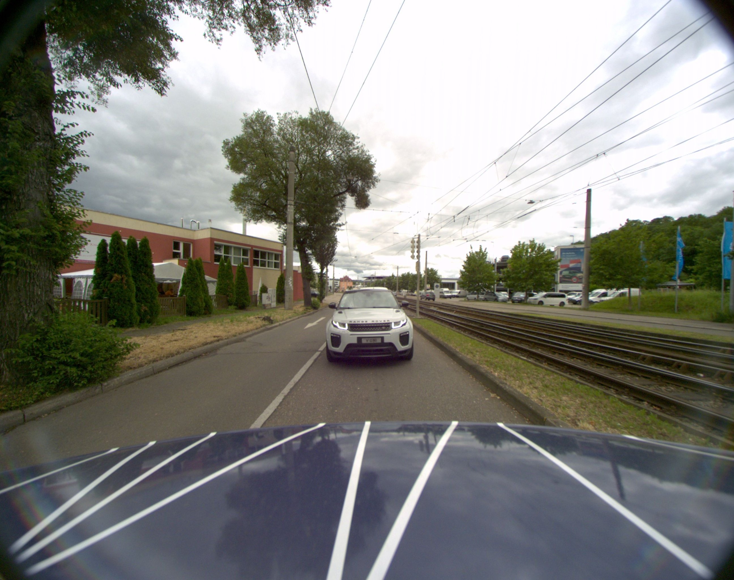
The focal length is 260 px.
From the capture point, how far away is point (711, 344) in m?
8.11

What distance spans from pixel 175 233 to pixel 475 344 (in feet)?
86.1

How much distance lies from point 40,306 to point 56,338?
61cm

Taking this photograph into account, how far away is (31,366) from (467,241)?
22.1m

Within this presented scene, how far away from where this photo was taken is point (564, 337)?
9477mm

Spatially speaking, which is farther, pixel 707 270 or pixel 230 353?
pixel 707 270

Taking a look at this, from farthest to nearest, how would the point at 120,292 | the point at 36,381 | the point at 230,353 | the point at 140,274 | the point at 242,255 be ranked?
the point at 242,255 → the point at 140,274 → the point at 120,292 → the point at 230,353 → the point at 36,381

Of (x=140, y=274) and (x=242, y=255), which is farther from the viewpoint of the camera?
(x=242, y=255)

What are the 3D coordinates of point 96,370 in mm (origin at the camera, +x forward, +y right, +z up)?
(4042, -4258, -1218)

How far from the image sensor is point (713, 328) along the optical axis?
1369 cm

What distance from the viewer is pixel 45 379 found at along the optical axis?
139 inches

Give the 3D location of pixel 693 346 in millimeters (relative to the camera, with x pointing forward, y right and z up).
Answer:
(8366, 10556, -1742)

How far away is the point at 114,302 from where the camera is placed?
9080mm

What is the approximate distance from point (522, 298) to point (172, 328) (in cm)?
4202

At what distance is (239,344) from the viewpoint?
28.0ft

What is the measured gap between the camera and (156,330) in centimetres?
1033

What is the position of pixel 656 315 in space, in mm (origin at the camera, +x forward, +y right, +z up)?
(19470, 21737, -1705)

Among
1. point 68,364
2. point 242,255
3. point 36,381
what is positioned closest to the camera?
point 36,381

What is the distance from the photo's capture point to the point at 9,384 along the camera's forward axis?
3.43 m

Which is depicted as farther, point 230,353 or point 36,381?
point 230,353

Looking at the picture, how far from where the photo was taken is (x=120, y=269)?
937cm

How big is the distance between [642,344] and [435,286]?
56.1m

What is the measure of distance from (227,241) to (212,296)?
28.8 ft
